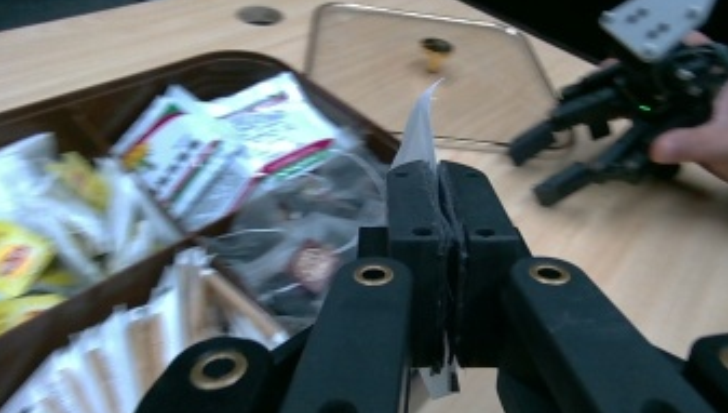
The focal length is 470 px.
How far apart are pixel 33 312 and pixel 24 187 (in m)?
0.07

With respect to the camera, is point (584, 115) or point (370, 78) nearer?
point (584, 115)

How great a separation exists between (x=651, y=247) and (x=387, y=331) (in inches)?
13.42

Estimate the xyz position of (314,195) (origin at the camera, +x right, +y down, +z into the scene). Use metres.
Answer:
(-0.026, -0.006, 0.251)

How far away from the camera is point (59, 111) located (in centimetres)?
28.0

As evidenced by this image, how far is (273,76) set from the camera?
338mm

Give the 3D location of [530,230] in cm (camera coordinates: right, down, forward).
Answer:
(12.1, 1.7, 33.1)

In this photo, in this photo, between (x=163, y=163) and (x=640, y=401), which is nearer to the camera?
(x=640, y=401)

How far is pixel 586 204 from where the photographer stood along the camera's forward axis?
359mm

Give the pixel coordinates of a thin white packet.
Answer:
[420, 137]

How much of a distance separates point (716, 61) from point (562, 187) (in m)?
0.12

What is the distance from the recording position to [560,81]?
0.50 m

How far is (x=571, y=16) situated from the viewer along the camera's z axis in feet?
2.03

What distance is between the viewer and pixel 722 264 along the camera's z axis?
0.33 metres

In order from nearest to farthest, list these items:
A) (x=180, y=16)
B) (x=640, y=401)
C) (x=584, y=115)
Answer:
(x=640, y=401), (x=584, y=115), (x=180, y=16)

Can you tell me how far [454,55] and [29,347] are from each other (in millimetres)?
448

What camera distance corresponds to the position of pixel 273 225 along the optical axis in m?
0.23

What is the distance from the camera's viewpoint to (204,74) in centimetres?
32.9
